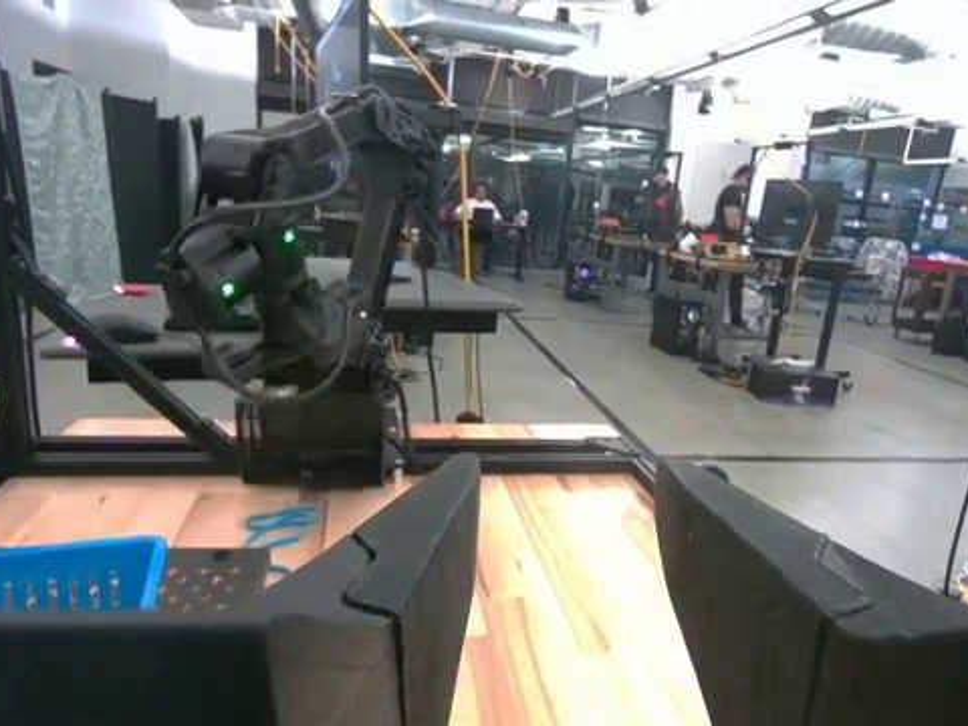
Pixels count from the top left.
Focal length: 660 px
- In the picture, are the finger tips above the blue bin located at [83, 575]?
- Yes.
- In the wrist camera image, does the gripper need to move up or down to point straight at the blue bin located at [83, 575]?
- Down, in its own frame.
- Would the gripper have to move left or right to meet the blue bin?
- I'd say left.
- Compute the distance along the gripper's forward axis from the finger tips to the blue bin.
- Around 12.0cm to go.
